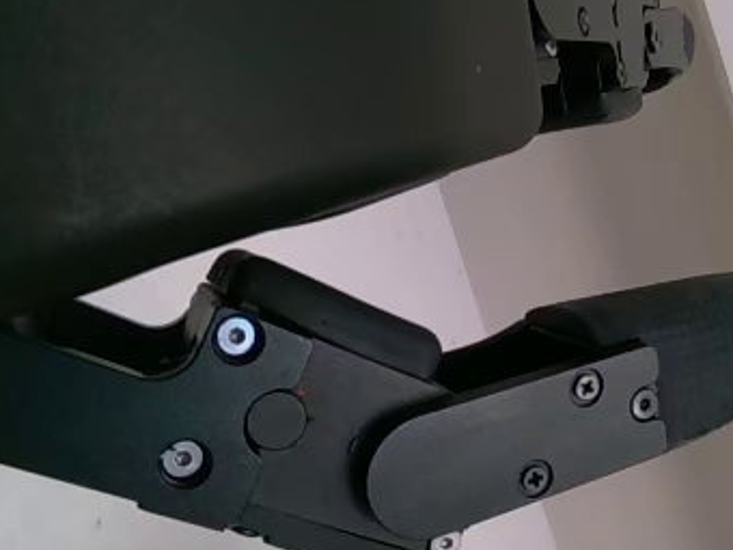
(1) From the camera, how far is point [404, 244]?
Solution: Depth: 0.511 metres.
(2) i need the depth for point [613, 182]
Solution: About 0.532 metres from the camera.
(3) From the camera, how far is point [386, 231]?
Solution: Point [386, 231] sits about 0.496 metres away.
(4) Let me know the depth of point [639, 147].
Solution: I'd estimate 0.521 metres.
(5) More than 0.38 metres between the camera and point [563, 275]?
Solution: yes
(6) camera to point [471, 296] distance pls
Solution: 0.585 metres from the camera.
